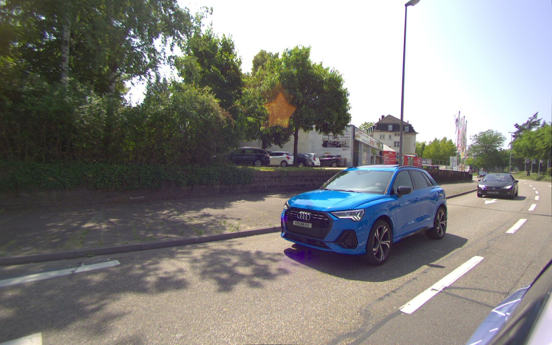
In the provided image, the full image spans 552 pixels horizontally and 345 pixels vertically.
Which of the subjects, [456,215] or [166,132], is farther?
[166,132]

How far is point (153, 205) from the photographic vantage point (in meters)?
9.80

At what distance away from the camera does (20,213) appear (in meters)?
7.94

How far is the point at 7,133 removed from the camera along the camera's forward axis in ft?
28.2

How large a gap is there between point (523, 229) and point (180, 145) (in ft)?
38.8

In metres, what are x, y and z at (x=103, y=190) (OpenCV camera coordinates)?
(-5.77, 0.69, 9.74)

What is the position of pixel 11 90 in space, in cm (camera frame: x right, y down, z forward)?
(-774, -223, 848)

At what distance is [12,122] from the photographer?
835cm

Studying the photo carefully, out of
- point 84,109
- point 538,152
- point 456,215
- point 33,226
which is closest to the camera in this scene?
point 33,226

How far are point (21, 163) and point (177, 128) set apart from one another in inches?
188

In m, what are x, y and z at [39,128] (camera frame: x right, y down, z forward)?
(-7.24, -1.22, 8.89)

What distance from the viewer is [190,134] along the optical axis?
1254cm

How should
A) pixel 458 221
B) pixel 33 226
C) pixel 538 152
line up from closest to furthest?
pixel 33 226, pixel 458 221, pixel 538 152

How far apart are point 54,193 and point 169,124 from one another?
422 cm

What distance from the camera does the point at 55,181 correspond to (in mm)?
8853

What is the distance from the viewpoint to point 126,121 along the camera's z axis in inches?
399

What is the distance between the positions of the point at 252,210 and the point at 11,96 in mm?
7917

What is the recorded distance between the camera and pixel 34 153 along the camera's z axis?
28.6 ft

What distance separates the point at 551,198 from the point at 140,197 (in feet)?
65.0

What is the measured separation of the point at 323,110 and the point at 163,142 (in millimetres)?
8890

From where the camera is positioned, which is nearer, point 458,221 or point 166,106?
point 458,221

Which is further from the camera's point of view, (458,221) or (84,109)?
(84,109)

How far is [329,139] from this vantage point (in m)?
39.5
